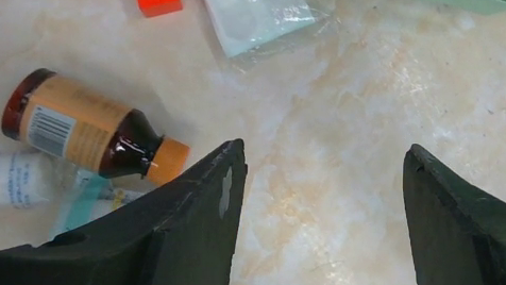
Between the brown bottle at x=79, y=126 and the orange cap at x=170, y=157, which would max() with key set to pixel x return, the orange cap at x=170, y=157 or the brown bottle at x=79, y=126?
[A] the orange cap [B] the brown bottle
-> A
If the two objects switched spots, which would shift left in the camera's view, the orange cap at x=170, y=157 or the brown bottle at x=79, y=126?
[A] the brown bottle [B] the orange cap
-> B
